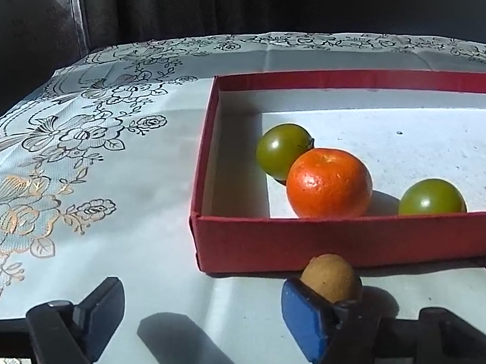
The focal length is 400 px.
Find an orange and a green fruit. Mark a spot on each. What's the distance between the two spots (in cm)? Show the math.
Orange: at (327, 183), depth ≈ 18.2 cm
Green fruit: at (282, 143), depth ≈ 22.4 cm
Gap across the image ≈ 2.6 cm
Depth gap = 22.4 - 18.2 = 4.2 cm
Straight-line distance = sqrt(gap across the image^2 + depth gap^2) = sqrt(2.6^2 + 4.2^2) = 4.9 cm
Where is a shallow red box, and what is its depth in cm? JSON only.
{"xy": [474, 124], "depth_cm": 27.7}
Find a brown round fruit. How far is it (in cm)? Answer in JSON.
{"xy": [330, 275], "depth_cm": 13.6}
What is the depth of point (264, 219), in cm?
16.1
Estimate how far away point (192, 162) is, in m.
0.273
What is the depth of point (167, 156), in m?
0.283
